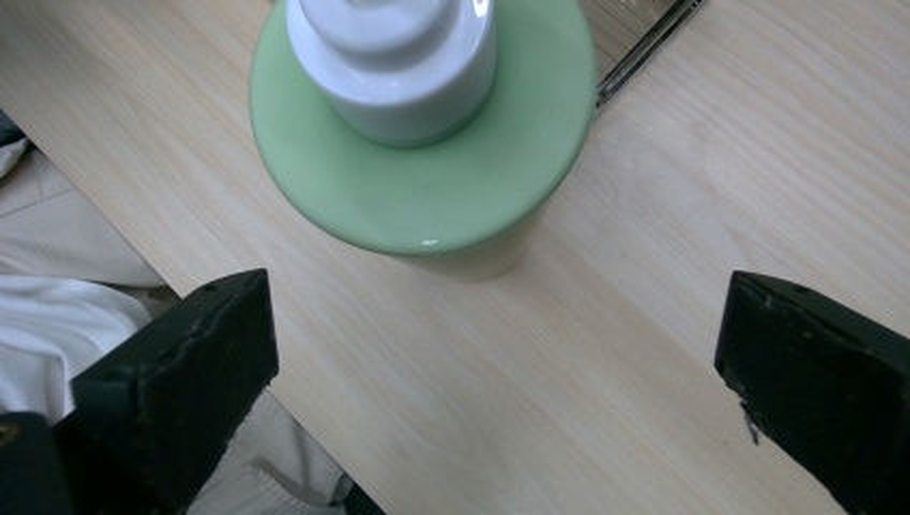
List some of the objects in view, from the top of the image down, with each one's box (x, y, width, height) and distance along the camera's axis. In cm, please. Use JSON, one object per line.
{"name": "green ceramic plate", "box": [251, 0, 346, 255], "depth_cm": 9.9}
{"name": "white ceramic cup", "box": [288, 0, 208, 146], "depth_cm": 7.6}

